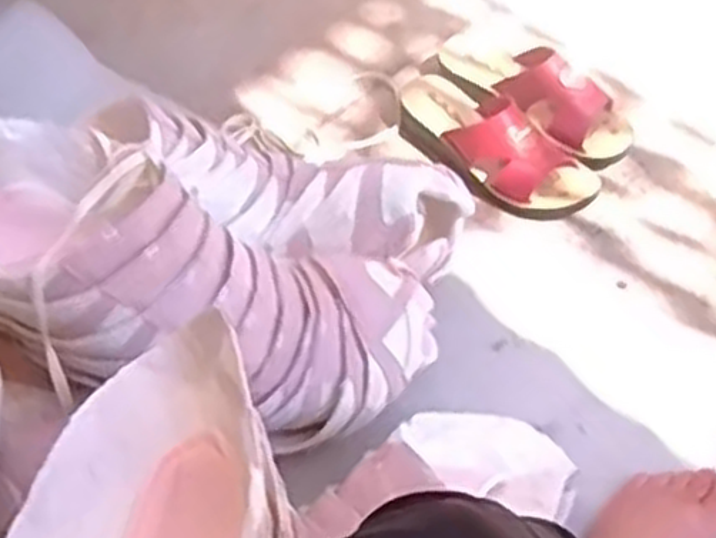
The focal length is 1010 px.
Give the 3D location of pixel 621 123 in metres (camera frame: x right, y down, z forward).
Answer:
(0.274, -0.152, 1.047)

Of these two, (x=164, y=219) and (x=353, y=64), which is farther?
(x=353, y=64)

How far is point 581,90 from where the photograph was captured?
3.302 feet

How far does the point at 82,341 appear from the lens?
27.29 inches

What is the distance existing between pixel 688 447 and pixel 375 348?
0.296m

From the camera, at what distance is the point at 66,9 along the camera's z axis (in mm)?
1195

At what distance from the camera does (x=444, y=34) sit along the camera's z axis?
1.153 meters

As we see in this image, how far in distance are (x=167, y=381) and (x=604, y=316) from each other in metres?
0.502

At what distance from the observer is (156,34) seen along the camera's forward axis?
1.217m

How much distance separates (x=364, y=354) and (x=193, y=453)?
242 millimetres

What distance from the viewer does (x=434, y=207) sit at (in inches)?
35.27

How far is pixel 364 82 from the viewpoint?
3.641 ft

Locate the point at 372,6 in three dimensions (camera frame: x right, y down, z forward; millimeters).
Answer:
(18, -307, 1196)

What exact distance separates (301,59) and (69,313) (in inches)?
21.28

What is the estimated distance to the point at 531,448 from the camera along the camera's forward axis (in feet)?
2.650

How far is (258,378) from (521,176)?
36.1 centimetres

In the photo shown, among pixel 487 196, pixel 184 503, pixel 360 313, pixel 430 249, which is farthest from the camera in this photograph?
pixel 487 196

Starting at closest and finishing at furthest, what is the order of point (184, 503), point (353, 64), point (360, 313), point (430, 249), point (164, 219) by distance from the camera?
1. point (184, 503)
2. point (164, 219)
3. point (360, 313)
4. point (430, 249)
5. point (353, 64)

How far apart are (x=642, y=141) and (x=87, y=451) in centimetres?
74.0

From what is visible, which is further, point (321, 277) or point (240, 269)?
point (321, 277)

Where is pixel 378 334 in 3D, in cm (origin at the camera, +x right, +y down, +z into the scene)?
(1.6, 5.1, 77.7)

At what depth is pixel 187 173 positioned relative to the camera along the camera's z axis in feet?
2.671

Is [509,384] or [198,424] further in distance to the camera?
[509,384]
